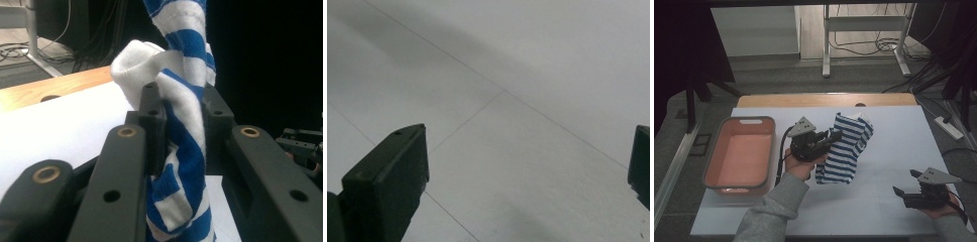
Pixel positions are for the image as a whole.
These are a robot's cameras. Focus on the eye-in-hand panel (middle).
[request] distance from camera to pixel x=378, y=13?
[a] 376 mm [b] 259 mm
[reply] b
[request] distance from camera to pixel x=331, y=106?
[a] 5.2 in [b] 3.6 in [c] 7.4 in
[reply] c
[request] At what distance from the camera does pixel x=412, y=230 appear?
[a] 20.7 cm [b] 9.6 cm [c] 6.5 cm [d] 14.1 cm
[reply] d
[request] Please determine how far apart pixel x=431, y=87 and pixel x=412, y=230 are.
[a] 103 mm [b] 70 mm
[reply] a
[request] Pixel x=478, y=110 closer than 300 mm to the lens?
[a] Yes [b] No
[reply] a
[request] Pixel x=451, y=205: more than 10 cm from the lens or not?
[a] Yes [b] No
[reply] a
